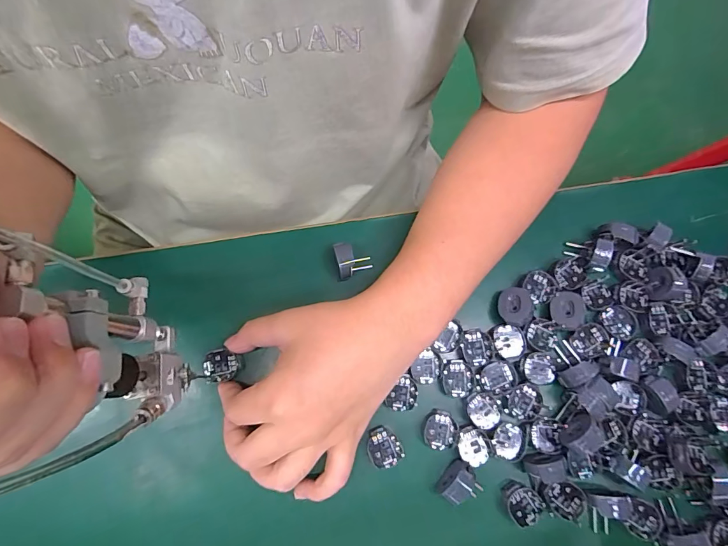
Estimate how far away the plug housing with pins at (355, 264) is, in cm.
32.8
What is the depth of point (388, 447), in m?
0.29
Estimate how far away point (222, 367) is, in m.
0.31
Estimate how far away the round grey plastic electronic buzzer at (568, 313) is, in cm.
31.8
